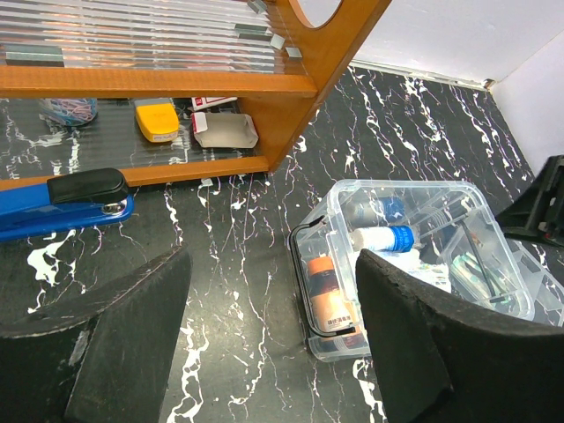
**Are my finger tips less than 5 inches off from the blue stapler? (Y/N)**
N

